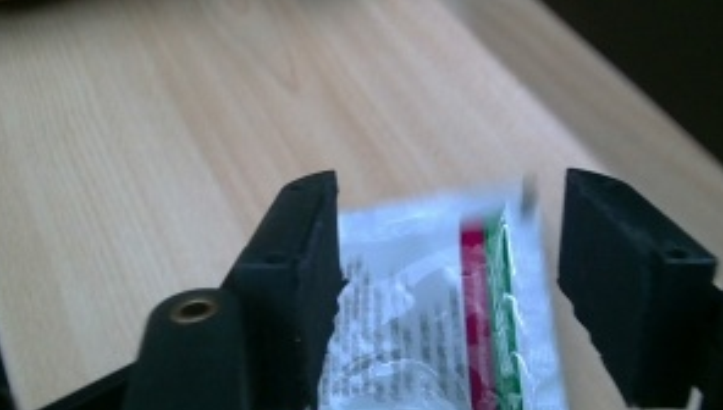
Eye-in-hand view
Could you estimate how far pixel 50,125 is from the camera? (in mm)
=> about 214 mm
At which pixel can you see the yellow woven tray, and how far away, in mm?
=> no yellow woven tray in view
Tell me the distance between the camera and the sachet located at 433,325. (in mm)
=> about 159 mm
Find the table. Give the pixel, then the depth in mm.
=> 135,125, 209 mm
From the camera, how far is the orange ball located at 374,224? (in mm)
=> not in the image
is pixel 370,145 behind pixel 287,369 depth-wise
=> yes
